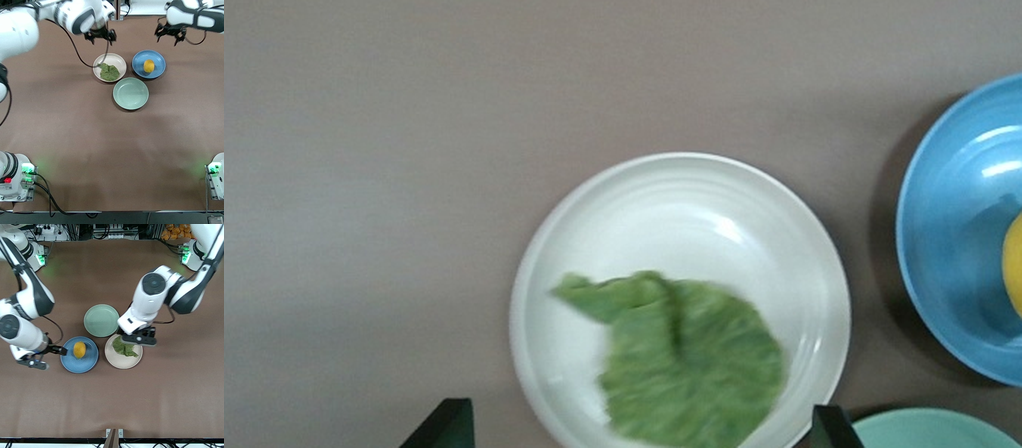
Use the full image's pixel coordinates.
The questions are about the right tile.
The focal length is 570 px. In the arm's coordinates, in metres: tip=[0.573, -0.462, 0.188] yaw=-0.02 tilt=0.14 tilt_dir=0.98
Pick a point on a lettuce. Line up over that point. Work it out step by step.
Lettuce: pixel (683, 364)
Going straight down, the gripper lands at: (640, 329)
Offset right in the picture ≈ 0.025 m
Offset up in the picture ≈ -0.021 m
Picture right, in the arm's axes = (cos(yaw), sin(yaw)) = (cos(-0.02), sin(-0.02)) = (1.000, -0.020)
Picture up, in the arm's axes = (-sin(yaw), cos(yaw)) = (0.020, 1.000)
Move = offset right × picture right + offset up × picture up = 0.025 × (1.000, -0.020) + (-0.021) × (0.020, 1.000) = (0.025, -0.022) m
Goal = tip + move = (0.573, -0.462) + (0.025, -0.022) = (0.598, -0.484) m
Distance to move = √(0.025² + (-0.022)²) = 0.033 m
Lined up before the move (within 0.02 m)? 0.033 ≥ 0.02, so no
